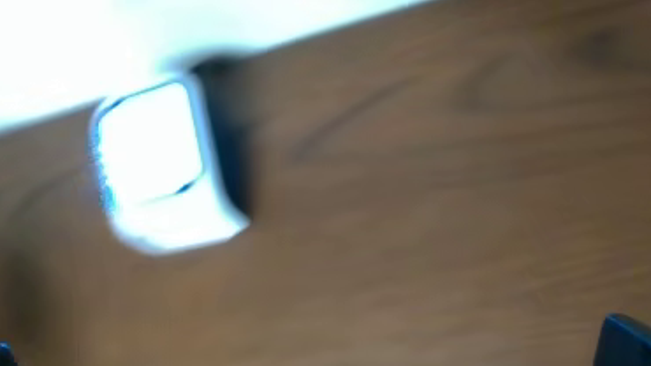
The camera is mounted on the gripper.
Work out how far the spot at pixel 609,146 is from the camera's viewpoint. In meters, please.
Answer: 0.391
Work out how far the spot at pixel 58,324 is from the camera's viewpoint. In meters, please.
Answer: 0.503
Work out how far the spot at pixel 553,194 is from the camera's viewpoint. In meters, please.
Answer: 0.395
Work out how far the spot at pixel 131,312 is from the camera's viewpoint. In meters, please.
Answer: 0.482
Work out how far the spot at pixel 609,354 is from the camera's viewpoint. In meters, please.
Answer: 0.094
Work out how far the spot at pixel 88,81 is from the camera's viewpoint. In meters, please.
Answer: 0.529
